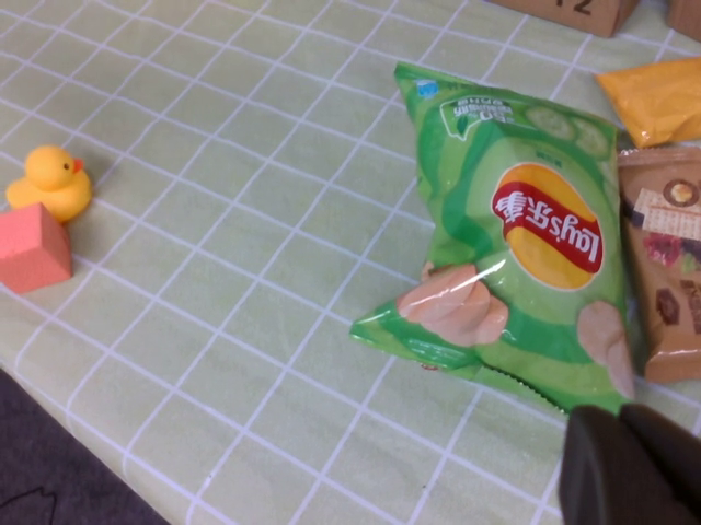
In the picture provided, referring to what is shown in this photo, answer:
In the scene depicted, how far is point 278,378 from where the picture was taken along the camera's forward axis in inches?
13.81

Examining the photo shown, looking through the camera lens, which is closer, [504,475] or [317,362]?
[504,475]

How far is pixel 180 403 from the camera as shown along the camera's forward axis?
350mm

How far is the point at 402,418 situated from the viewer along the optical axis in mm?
332

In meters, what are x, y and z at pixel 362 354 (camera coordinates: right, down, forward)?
(0.007, 0.041, 0.352)

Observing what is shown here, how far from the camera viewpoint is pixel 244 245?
399mm

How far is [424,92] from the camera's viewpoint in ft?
1.167

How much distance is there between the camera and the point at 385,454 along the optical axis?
1.060ft

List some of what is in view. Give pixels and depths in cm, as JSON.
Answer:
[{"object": "yellow toy duck", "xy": [54, 183], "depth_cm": 40.5}]

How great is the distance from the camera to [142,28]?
0.518 metres

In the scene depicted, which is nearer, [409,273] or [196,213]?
[409,273]

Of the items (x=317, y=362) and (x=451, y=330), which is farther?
(x=317, y=362)

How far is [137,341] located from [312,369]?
10.2cm

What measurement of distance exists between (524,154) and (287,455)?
185 mm

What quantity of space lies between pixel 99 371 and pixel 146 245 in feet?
0.273

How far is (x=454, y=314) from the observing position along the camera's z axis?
29.3 cm

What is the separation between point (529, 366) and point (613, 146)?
0.139 metres

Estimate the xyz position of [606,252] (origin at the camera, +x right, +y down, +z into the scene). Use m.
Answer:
(0.121, -0.012, 0.314)
